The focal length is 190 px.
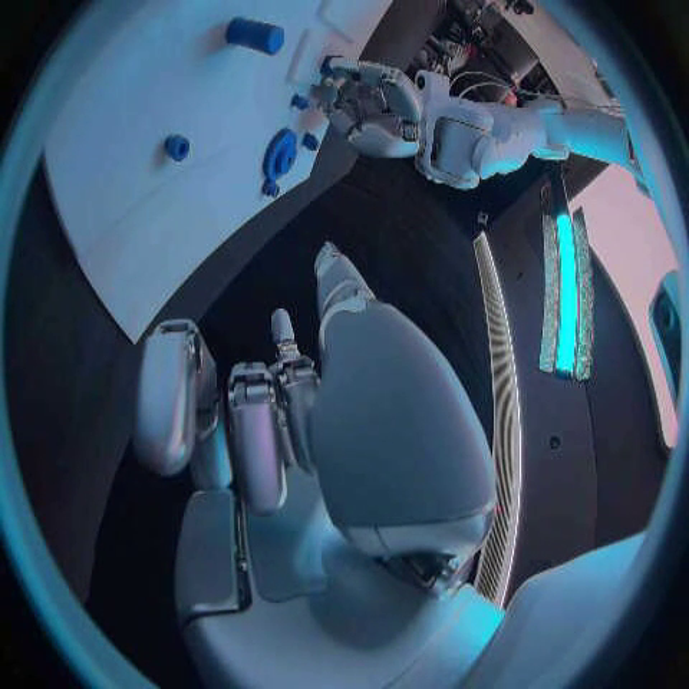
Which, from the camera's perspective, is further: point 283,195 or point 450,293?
point 450,293

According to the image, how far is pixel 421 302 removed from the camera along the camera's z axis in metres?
1.165

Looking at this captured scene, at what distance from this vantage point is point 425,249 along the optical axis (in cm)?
142.2

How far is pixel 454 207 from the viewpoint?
2.298 m

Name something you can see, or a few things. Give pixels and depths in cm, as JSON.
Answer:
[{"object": "blue disc", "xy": [280, 152], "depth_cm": 19.7}]

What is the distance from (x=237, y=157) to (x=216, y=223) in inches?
2.67

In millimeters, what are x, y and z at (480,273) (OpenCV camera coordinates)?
(1795, -724, 2018)

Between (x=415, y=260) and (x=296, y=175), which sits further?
(x=415, y=260)

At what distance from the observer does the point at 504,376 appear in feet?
4.201

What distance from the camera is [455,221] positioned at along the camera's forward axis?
2.195 meters

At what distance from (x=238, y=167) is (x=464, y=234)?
9.757 feet

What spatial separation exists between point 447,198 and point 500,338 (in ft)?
6.069

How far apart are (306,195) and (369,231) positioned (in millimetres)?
786

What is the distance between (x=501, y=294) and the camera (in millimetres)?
1598

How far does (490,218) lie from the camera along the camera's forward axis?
6.958 feet

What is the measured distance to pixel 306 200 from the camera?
461 millimetres

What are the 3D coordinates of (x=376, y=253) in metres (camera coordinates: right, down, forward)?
(0.226, -0.436, 1.098)
